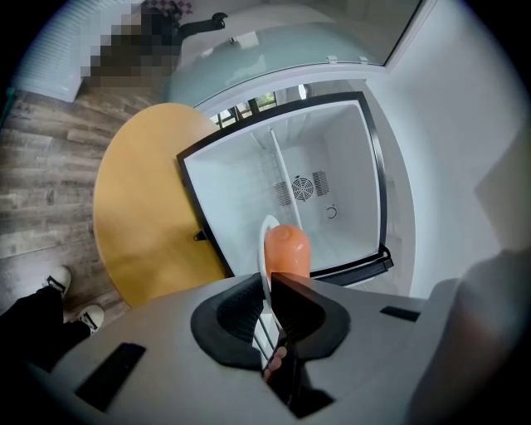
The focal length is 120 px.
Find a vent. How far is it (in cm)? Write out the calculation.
Position in the image: (319, 178)
Opposite edges: (318, 172), (323, 194)
Size in the image = sqrt((323 - 318)^2 + (194 - 172)^2) = 23 px
Physical size: about 8.4 cm
Distance = focal length * physical size / size in the image = 120 * 8.4 / 23 = 43.8 cm
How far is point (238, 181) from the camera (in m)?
0.47
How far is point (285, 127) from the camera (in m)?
0.26
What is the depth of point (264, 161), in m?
0.44
